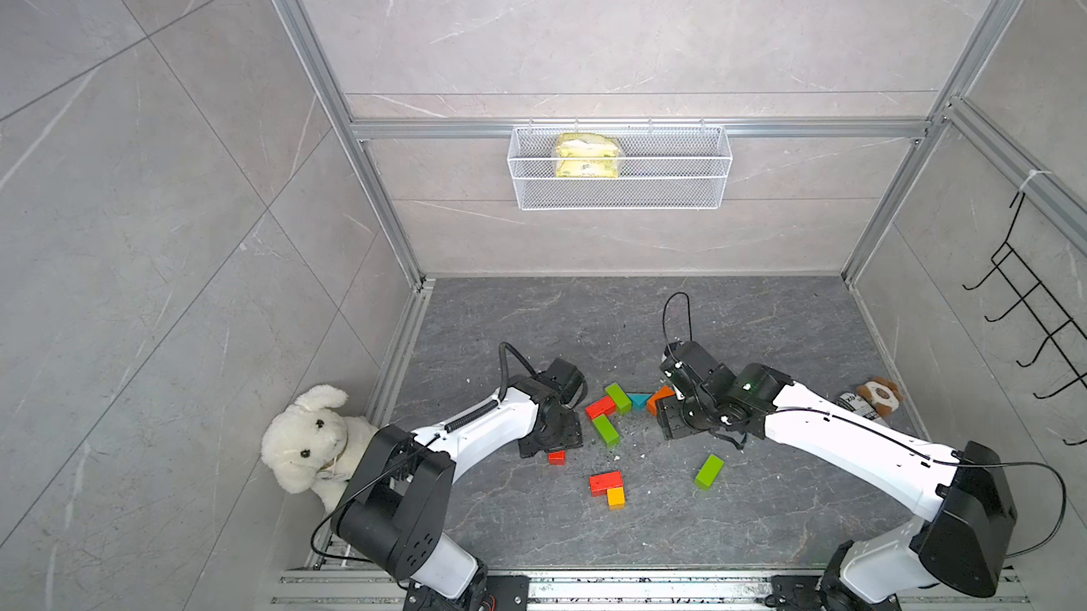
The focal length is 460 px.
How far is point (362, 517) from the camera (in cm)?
45.4
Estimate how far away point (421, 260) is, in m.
1.241
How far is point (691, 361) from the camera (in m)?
0.609
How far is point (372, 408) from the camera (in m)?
1.046
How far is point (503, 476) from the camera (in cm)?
89.2
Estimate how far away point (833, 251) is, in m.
1.220
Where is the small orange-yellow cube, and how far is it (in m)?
(616, 498), 0.836 m
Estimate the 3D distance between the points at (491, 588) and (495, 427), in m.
0.381
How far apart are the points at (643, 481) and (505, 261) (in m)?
0.684
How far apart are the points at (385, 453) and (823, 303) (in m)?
1.073
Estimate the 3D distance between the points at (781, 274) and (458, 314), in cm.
86.8
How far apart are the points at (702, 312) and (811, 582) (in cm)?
61.1
